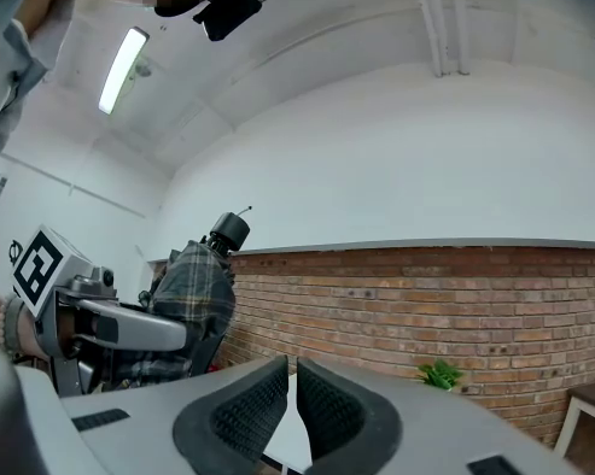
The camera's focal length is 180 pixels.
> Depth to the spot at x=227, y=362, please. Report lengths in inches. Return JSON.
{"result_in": 49.1}
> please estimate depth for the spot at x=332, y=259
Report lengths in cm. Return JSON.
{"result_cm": 108.9}
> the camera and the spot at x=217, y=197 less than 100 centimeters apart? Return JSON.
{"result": false}
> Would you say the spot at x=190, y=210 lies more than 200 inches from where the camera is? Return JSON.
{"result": false}
